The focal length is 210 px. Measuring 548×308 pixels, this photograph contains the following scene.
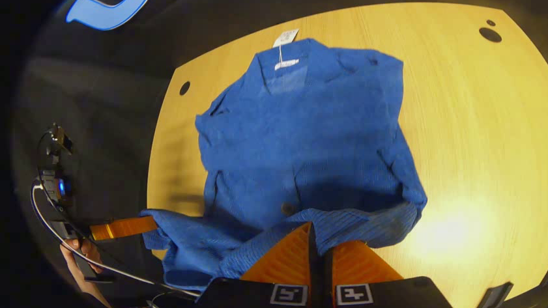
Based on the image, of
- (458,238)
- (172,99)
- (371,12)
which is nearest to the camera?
(458,238)

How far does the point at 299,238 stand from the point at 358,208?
0.600 ft

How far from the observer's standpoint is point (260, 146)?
15.46 inches

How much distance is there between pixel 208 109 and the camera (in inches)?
20.37

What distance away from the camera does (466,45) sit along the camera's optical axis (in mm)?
218

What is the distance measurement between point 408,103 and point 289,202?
0.870ft

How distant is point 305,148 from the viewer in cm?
34.5

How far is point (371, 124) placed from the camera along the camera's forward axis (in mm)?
293

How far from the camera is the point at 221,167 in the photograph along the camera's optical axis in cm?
40.1

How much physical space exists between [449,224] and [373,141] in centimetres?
18.6

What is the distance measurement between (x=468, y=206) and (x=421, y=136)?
0.468ft

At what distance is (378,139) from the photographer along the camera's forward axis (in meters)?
0.281

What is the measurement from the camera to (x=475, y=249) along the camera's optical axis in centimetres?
15.7

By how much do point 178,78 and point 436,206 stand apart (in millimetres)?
855

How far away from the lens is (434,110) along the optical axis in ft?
0.809

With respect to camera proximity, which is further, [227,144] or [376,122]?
[227,144]

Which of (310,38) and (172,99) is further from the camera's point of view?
(172,99)

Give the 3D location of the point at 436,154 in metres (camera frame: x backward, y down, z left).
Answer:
(-0.233, 0.003, -0.231)

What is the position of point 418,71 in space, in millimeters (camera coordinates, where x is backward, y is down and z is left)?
(-271, -165, -244)

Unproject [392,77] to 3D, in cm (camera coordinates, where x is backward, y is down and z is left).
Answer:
(-29.0, -15.0, -19.6)

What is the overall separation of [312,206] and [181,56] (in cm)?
69.4

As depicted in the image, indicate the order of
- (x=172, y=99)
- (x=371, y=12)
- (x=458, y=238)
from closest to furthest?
(x=458, y=238) < (x=371, y=12) < (x=172, y=99)
